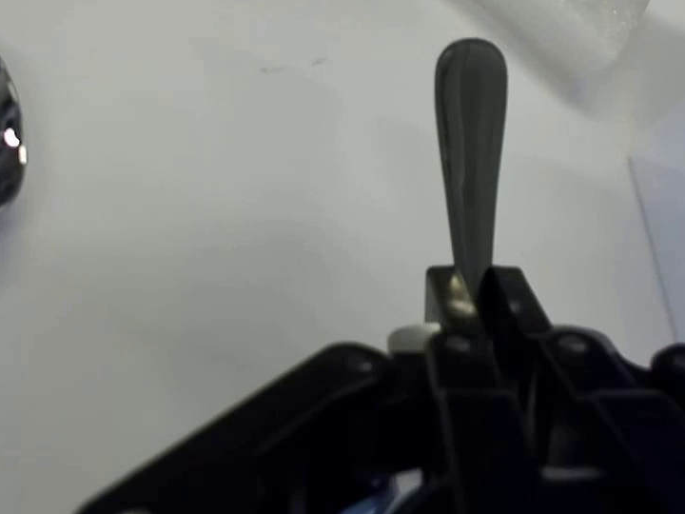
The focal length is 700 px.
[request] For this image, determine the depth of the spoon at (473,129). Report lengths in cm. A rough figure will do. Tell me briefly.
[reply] Approximately 17 centimeters.
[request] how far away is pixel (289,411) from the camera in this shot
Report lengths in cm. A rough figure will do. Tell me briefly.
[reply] It's about 11 centimeters away.
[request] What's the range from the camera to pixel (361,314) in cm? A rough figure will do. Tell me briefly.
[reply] That's 23 centimeters.
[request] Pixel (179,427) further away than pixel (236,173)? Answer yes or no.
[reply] No.
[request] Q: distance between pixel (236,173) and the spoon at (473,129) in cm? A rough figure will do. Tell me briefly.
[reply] Roughly 9 centimeters in a straight line.
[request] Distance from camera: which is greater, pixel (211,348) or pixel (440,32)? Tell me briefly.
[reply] Pixel (440,32), by depth.
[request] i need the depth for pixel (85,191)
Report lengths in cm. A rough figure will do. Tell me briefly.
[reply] Approximately 21 centimeters.
